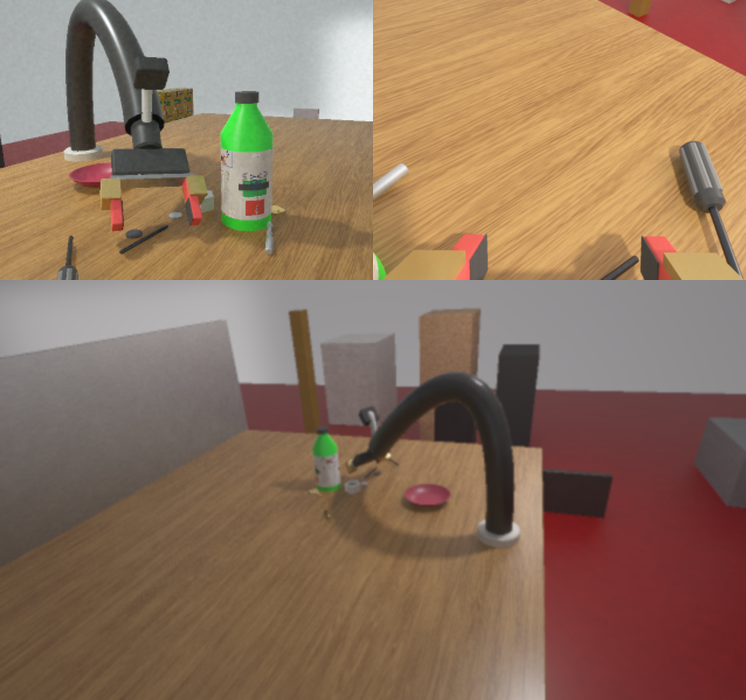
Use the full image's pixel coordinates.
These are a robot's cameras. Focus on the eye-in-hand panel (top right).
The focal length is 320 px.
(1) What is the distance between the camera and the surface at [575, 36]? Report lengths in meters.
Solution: Approximately 0.378 m.
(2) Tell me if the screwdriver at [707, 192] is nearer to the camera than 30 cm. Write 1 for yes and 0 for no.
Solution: 1
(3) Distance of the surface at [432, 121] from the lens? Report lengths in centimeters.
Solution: 26.3 cm.
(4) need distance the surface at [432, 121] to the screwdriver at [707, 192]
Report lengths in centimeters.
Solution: I get 21.3 cm.
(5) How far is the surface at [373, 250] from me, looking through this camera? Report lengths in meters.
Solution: The camera is 0.187 m from the surface at [373, 250].
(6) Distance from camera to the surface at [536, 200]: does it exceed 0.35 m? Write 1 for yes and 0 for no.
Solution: 0
